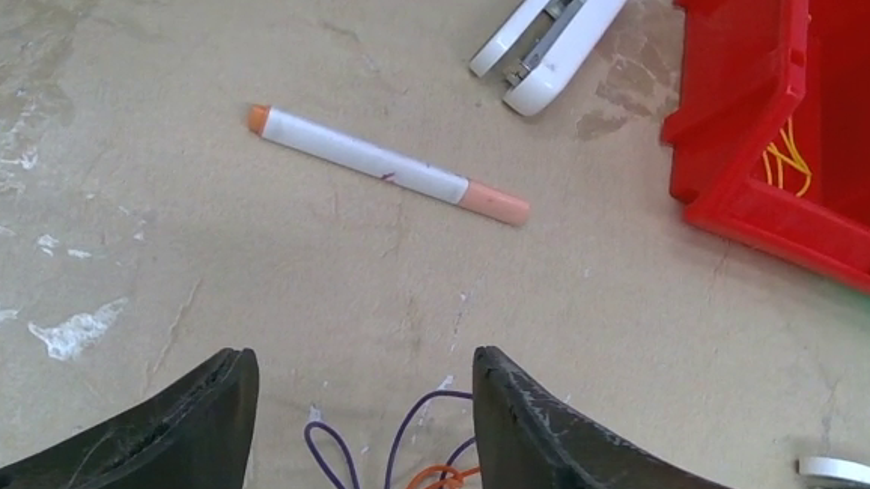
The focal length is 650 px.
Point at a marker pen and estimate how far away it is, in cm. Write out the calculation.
Pixel: (389, 166)
Opposite edges: (249, 116), (527, 214)
Size in pixels = sqrt((527 - 249)^2 + (214 - 116)^2) = 295 px
True size: about 12.3 cm
Distance = focal length * true size / size in pixels = 650 * 12.3 / 295 = 27.1 cm
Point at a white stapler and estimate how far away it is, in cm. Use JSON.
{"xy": [554, 21], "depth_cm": 29.6}
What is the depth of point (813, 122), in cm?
36.9
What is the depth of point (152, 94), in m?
0.248
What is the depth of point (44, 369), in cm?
21.2
